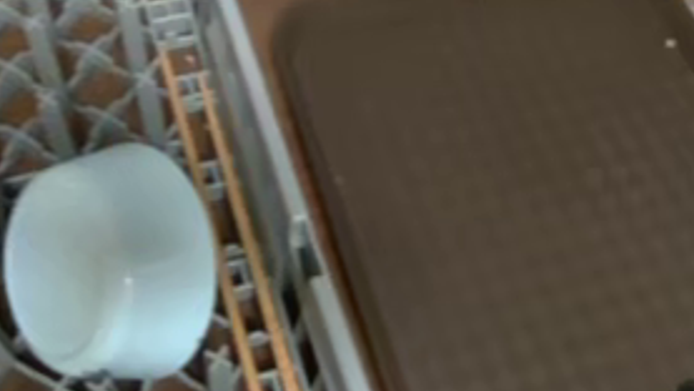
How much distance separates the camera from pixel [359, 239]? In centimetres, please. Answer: 49.7 centimetres
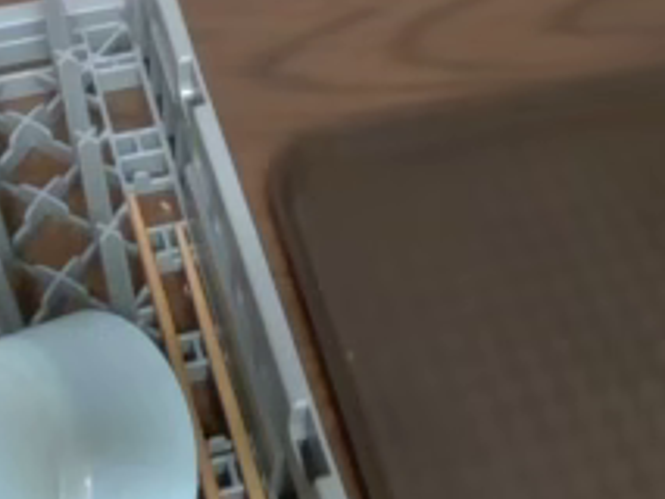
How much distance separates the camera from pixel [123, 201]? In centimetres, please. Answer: 53.8 centimetres
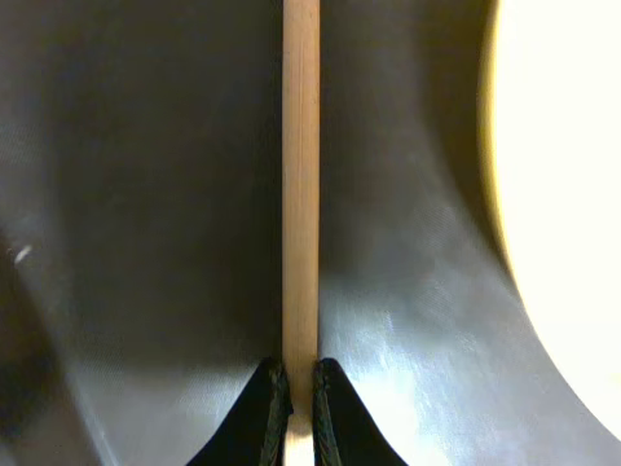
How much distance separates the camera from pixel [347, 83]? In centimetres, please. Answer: 8.8 centimetres
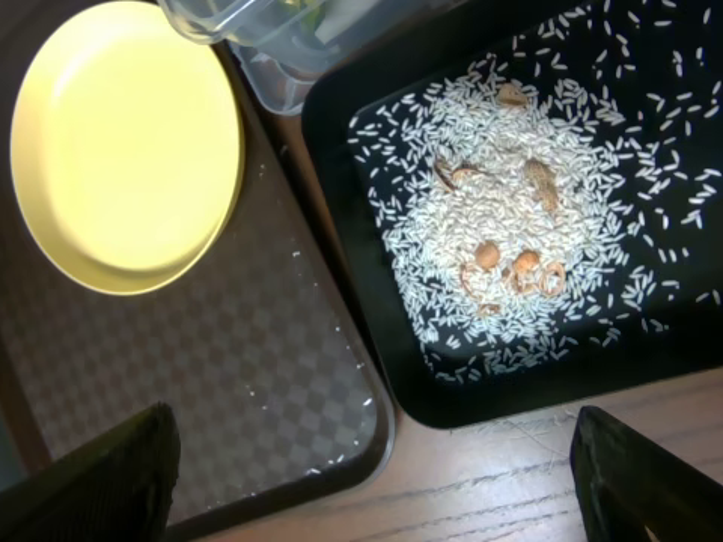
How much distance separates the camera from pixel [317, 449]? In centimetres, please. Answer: 30.6 centimetres
